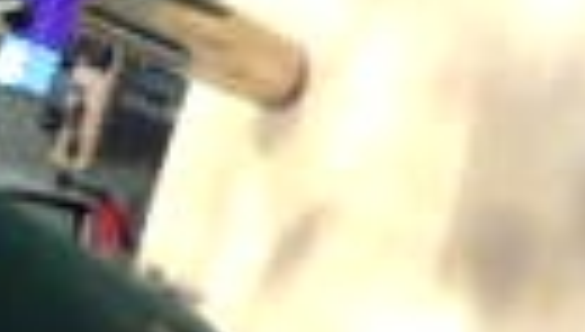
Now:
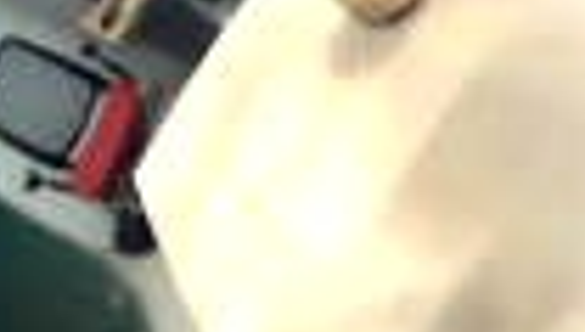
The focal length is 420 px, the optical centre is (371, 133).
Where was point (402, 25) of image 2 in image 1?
[297, 103]
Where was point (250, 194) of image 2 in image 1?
[224, 267]
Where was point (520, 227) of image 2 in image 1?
[404, 232]
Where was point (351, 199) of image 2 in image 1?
[293, 248]
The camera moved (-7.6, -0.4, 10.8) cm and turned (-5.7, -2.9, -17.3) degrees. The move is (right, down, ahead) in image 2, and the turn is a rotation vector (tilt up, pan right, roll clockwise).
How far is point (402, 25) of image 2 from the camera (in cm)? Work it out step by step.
Match in image 1: (297, 103)
Lens distortion: small
Corrected for the turn = (297, 103) rotated by (5.7, 2.9, 17.3) degrees = (336, 44)
Disparity in x = 336 − 402 = -66 px
Pixels from centre = 336 − 371 = -35 px
Depth = (focal length × move right − pixels from centre × move ahead) / disparity = (420 × (-7.6) − (-35) × 10.8) / (-66) = (-3192 − (-378)) / (-66) = -2814 / (-66) = 42.6 cm
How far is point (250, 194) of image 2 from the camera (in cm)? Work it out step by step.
Match in image 1: (224, 267)
Lens distortion: too large to triangulate
Depth by eye ≈ 46.3 cm
